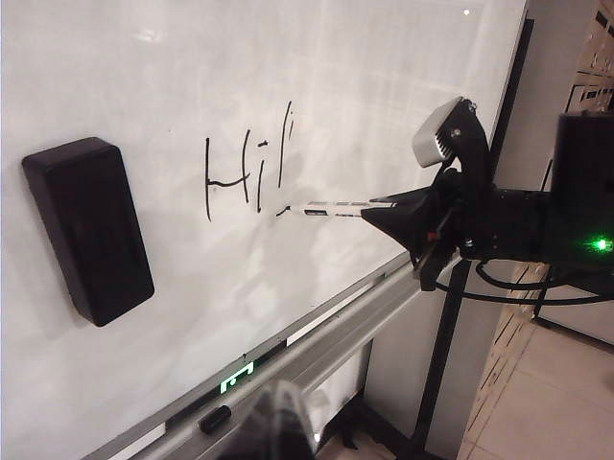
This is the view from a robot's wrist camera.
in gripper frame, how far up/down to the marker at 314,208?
down: 12.2 centimeters

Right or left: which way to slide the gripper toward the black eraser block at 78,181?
left

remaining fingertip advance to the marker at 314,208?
34.8 centimeters

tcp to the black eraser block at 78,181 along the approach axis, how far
17.7 centimeters

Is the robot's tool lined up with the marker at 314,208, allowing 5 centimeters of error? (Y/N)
N

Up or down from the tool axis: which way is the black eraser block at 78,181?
down

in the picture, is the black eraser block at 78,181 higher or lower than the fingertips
higher

